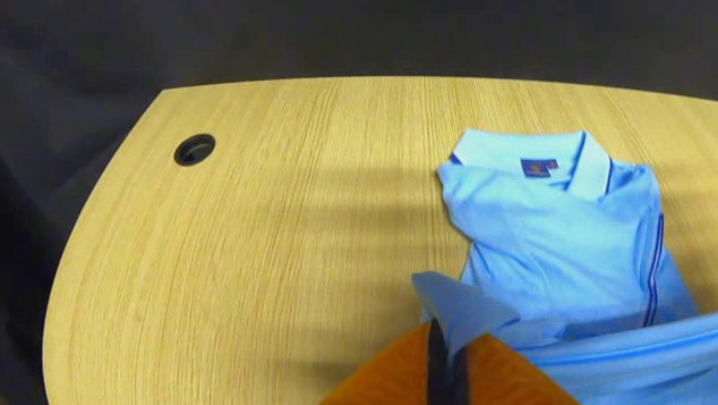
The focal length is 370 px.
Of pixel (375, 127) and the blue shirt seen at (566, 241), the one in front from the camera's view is the blue shirt seen at (566, 241).
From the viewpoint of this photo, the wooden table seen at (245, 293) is 0.29 meters away.
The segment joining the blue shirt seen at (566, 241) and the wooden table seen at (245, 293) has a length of 0.27 meters.
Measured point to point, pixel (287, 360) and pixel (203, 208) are 0.19 meters apart.
